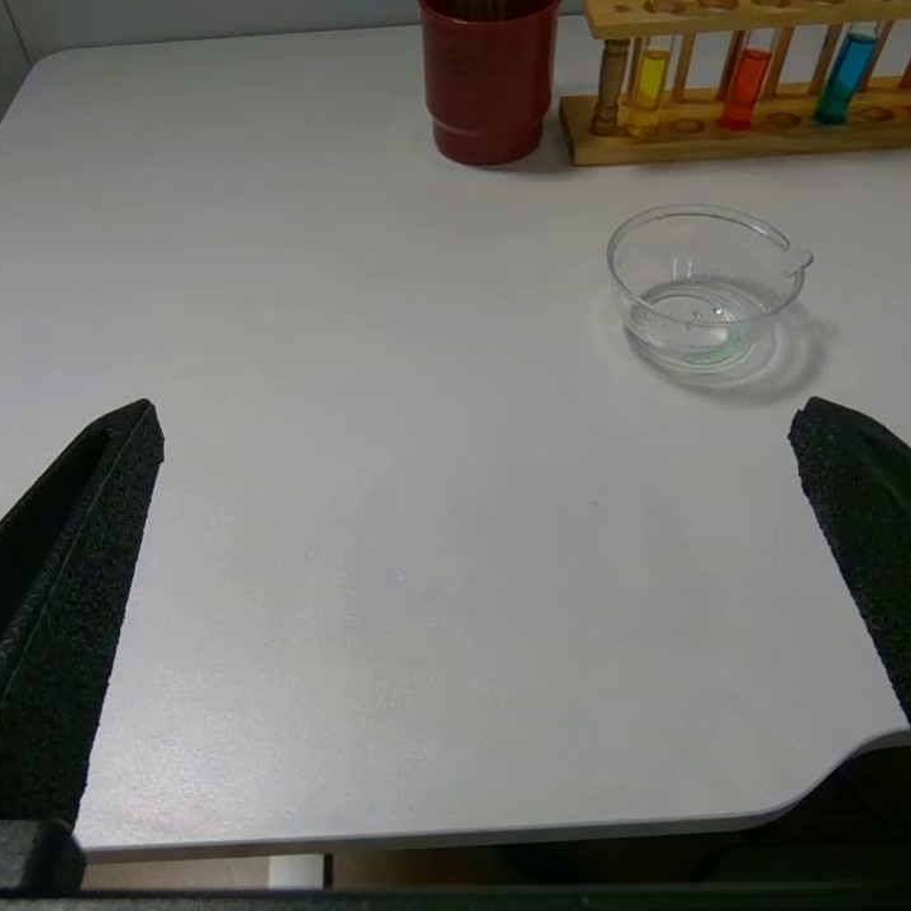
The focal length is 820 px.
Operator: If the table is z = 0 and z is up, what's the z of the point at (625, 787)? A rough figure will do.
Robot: Measured up from the table, the point at (625, 787) is at 0 cm.
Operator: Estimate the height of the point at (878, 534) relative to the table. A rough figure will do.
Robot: Relative to the table, the height of the point at (878, 534) is 19 cm.
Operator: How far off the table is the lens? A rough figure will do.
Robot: The camera is 28 cm above the table.
